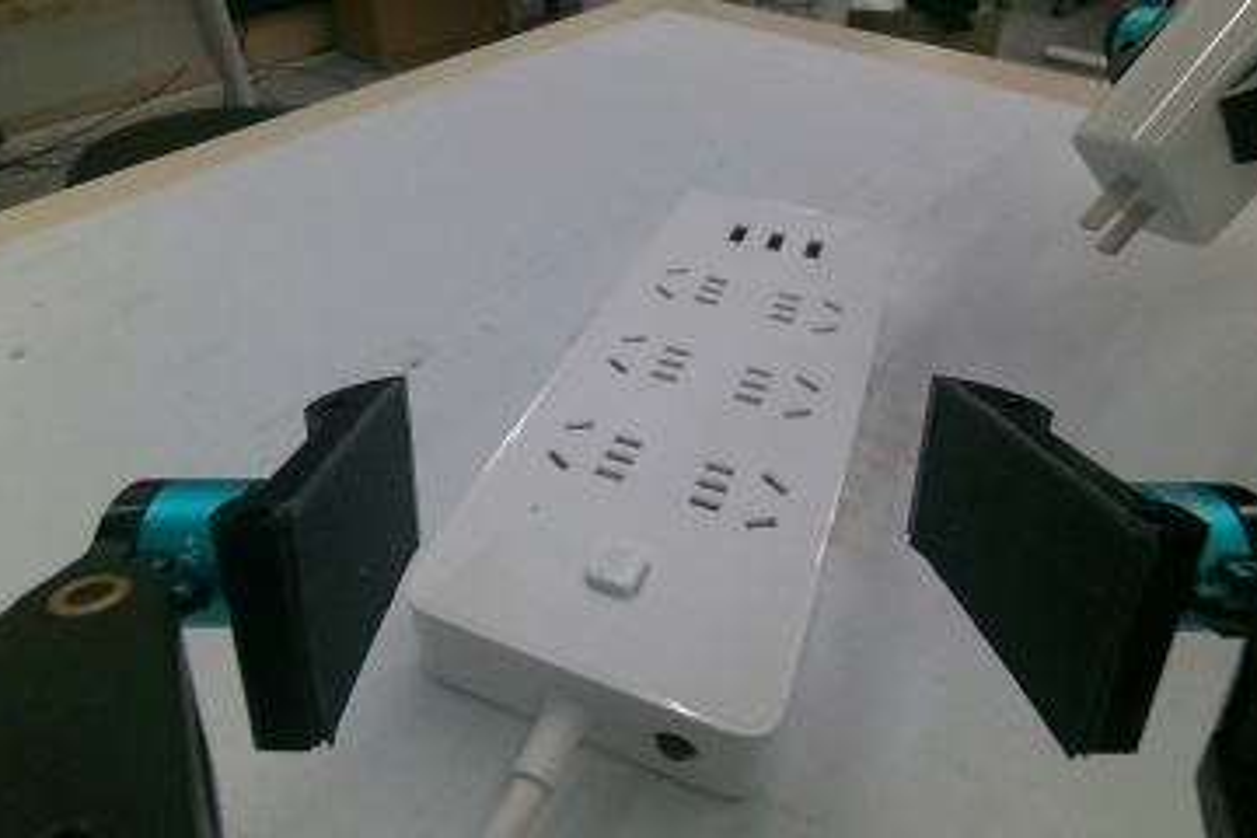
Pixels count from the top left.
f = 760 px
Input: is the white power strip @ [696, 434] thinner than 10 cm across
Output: Yes
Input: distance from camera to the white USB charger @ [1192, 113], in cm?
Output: 18.3 cm from the camera.
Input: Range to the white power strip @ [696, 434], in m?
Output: Looks like 0.206 m.
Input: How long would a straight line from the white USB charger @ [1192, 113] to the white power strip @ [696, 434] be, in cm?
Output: Somewhere around 14.4 cm.
